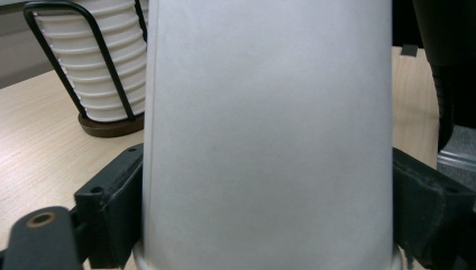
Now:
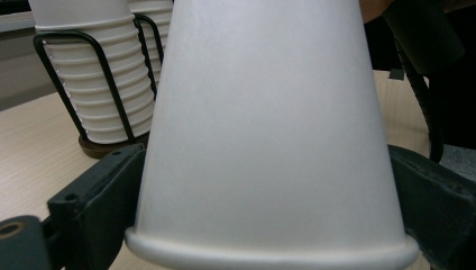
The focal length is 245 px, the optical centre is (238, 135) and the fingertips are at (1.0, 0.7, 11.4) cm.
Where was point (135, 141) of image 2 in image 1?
[134, 119]
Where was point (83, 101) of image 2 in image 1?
[80, 78]
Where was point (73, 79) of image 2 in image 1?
[68, 54]
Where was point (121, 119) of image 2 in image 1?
[120, 97]
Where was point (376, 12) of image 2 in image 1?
out of view
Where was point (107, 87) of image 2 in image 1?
[103, 62]
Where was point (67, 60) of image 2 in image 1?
[61, 33]
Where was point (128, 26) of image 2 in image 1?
out of view
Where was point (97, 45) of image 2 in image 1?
[90, 17]
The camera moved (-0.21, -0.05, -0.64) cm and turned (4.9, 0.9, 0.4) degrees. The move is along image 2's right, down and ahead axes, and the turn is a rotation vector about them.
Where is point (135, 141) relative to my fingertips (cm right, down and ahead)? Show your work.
Match in image 1: (134, 119)
Lens distortion: small
With the camera's turn undone = (134, 119) rotated by (-4.9, -0.9, -0.4) degrees = (130, 141)
Parallax in x = 130 - 135 = -5 px, too small to triangulate
Depth ~ 27.0 cm
Right of the camera = (x - centre x) * depth / focal length = (135 - 238) * 27.0 / 245 = -11.4 cm
Down from the camera = (y - centre y) * depth / focal length = (141 - 135) * 27.0 / 245 = 0.7 cm
From the fingertips = (right, down, depth) - fingertips = (-11.4, 0.7, 27.0) - (1.0, 0.7, 11.4) = (-12.4, 0.0, 15.6) cm
Is that point where the fingertips would close? no
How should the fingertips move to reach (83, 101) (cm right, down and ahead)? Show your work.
Match in image 1: (80, 78)
Lens distortion: small
With the camera's turn undone = (80, 78) rotated by (-4.9, -0.9, -0.4) degrees = (77, 100)
Parallax in x = 77 - 83 = -6 px, too small to triangulate
Depth ~ 24.4 cm
Right of the camera ~ -15.6 cm
Down from the camera ~ -3.4 cm
From the fingertips = (right, down, depth) - fingertips = (-15.6, -3.4, 24.4) - (1.0, 0.7, 11.4) = (-16.6, -4.1, 13.0) cm
Is that point where the fingertips would close? no
